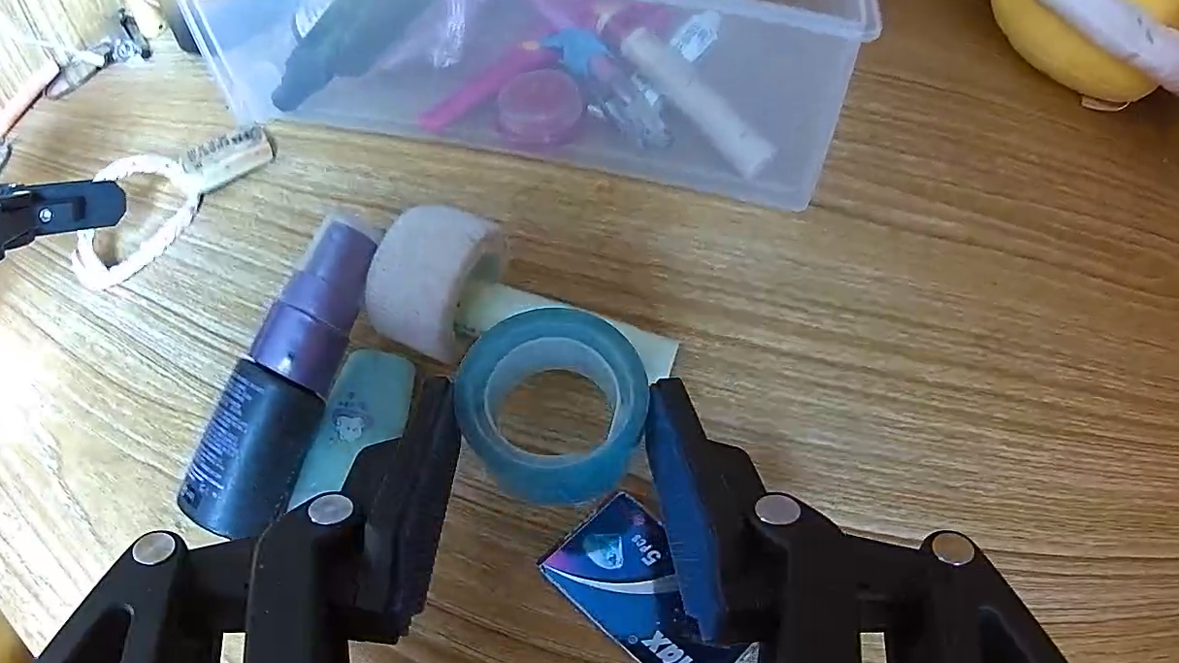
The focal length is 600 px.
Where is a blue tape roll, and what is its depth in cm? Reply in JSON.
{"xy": [556, 339], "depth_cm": 12.2}
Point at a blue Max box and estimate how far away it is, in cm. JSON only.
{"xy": [615, 571], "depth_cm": 11.7}
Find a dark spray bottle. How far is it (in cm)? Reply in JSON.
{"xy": [238, 483], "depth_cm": 11.8}
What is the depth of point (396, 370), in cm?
15.2
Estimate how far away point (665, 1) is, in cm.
14.4
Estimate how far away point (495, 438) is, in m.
0.113
